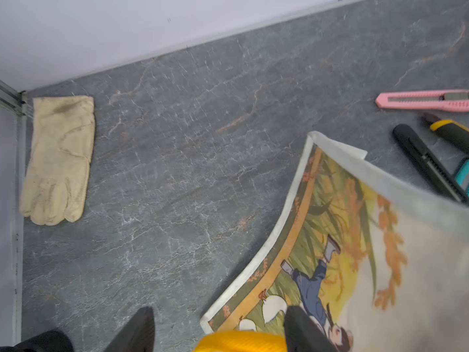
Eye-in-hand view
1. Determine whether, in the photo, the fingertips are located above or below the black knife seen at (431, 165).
below
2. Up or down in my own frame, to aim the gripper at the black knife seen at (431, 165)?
down
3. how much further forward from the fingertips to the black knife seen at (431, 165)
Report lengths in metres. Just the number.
0.265
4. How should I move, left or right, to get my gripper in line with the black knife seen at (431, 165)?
right
